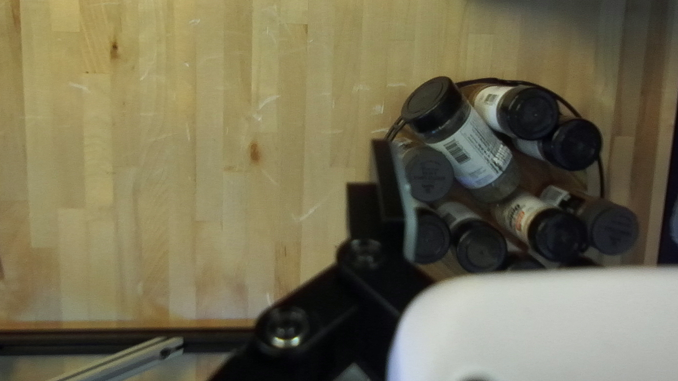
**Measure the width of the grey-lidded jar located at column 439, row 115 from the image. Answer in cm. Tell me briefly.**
I'd put it at 4.6 cm.

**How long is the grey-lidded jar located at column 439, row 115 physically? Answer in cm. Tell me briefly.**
Around 13.2 cm long.

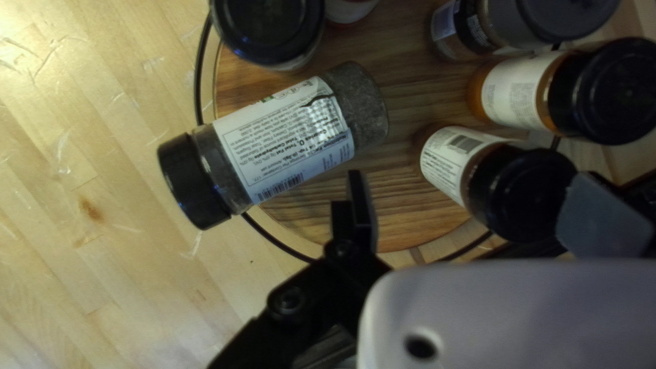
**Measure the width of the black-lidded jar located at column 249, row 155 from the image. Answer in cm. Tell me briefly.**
I'd put it at 5.1 cm.

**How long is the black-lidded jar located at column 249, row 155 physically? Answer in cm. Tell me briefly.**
Around 12.2 cm long.

